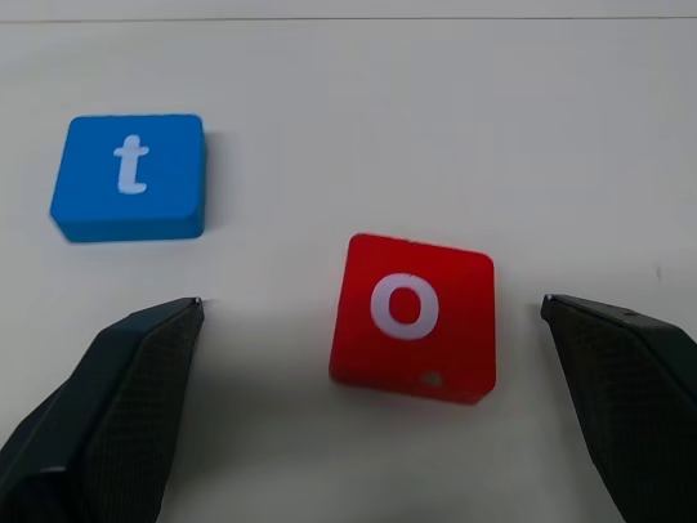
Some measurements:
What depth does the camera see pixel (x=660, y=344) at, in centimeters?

about 7.4 cm

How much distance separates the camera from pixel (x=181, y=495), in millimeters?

about 83 mm

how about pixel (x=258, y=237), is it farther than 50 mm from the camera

yep

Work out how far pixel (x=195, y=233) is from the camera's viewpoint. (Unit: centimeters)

about 10.8 cm

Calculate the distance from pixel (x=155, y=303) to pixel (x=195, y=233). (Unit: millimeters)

about 17 mm

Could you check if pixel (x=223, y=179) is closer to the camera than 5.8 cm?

nope

